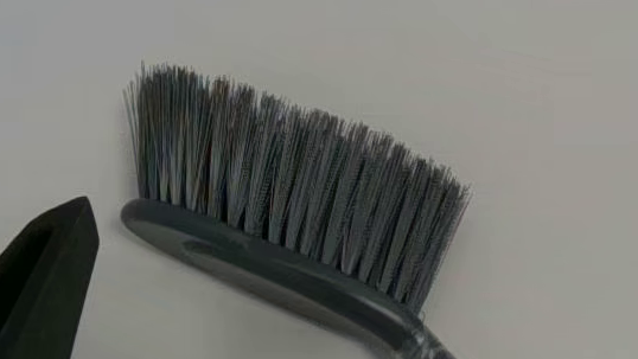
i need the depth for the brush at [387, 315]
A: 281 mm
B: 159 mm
A: 281 mm
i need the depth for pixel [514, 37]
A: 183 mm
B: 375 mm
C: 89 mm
B: 375 mm
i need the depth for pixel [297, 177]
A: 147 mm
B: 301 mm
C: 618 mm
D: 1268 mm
B: 301 mm
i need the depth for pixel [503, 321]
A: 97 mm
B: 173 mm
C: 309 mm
C: 309 mm
